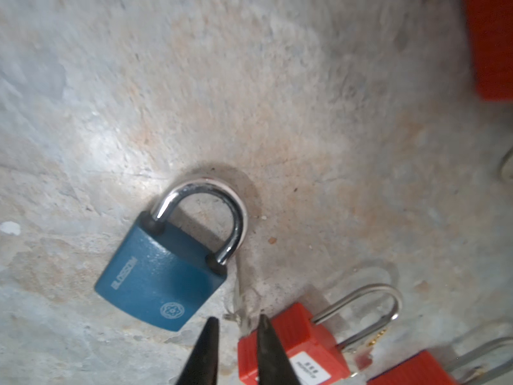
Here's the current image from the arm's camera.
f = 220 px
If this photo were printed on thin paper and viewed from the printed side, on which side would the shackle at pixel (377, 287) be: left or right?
right

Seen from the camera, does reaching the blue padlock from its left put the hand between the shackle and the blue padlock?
no

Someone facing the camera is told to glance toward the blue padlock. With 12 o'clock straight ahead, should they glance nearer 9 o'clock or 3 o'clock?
3 o'clock

